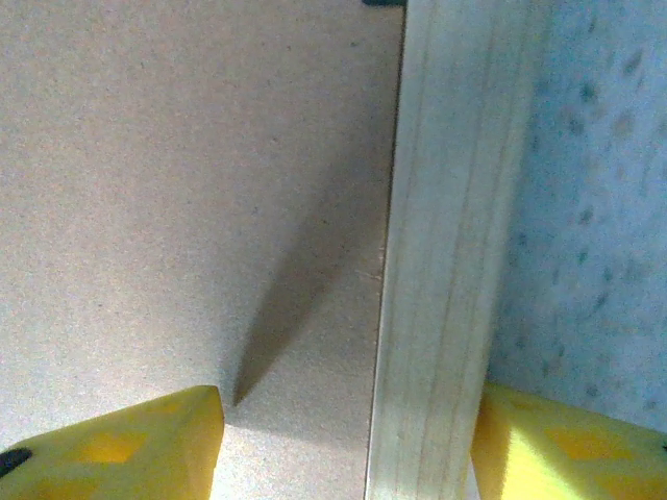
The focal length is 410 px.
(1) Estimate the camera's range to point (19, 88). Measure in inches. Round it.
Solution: approx. 4 in
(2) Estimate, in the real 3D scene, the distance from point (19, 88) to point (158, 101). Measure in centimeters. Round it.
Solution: approx. 4 cm
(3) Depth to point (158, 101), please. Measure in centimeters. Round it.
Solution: approx. 9 cm
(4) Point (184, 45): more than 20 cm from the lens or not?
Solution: no
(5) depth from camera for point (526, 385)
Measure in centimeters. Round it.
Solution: approx. 9 cm
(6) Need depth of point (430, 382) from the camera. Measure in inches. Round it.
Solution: approx. 3 in
